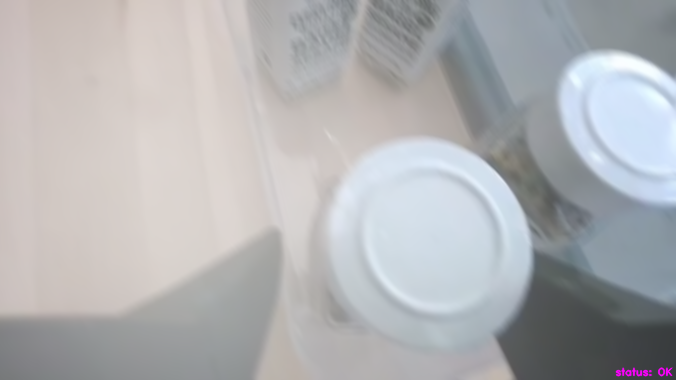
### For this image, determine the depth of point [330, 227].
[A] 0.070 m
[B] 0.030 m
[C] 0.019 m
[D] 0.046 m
[A]

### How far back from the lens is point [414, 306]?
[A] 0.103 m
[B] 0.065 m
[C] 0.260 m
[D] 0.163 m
[B]

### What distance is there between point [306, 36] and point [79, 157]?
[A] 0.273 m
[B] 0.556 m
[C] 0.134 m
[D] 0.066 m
[C]

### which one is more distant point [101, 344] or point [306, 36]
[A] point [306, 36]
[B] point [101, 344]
[A]

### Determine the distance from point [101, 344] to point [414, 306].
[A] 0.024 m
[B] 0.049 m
[B]

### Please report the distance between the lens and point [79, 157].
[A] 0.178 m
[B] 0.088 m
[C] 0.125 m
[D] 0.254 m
[A]

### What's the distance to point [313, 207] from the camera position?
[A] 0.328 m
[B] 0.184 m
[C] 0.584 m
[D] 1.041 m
[B]

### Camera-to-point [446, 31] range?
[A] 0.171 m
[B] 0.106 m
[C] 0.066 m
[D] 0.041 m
[A]

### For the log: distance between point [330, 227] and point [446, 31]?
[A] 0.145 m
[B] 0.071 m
[A]

